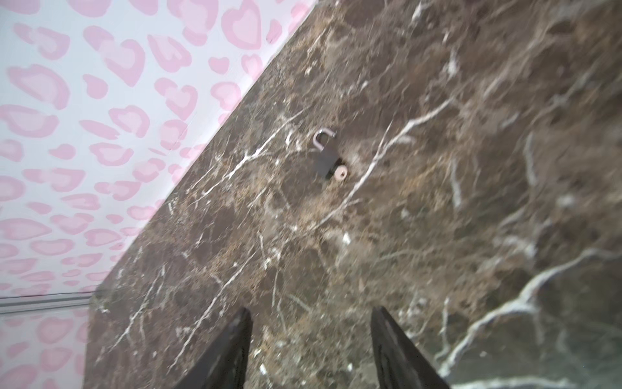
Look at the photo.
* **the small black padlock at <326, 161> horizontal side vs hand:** Right.
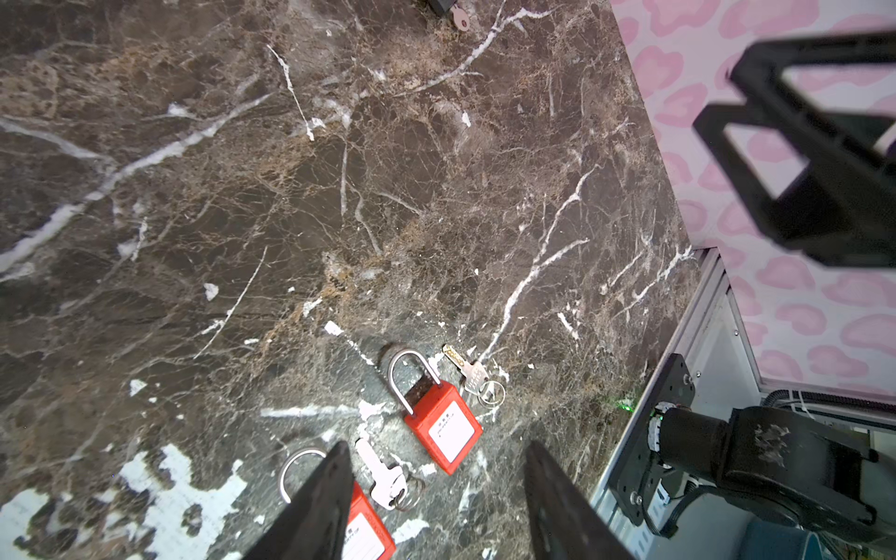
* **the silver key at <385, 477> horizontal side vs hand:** Left.
